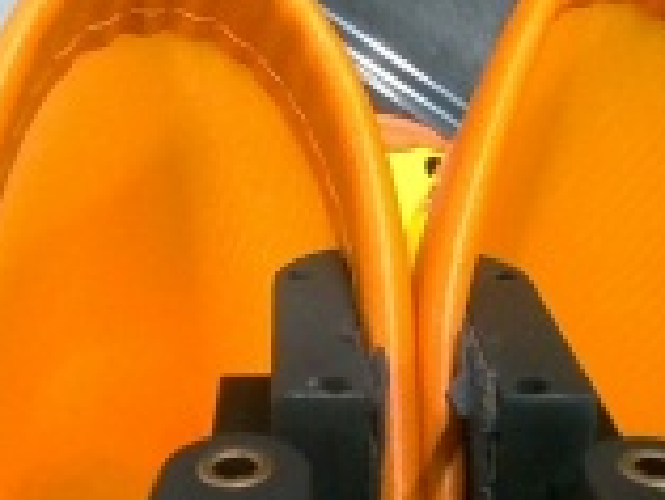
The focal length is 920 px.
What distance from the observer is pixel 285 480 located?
0.073m

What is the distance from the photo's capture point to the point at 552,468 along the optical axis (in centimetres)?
8.3

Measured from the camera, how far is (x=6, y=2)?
1.943 ft

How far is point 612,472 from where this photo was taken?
0.075 metres

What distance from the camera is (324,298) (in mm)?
108

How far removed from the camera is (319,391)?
0.279 ft

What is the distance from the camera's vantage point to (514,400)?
8.2 cm
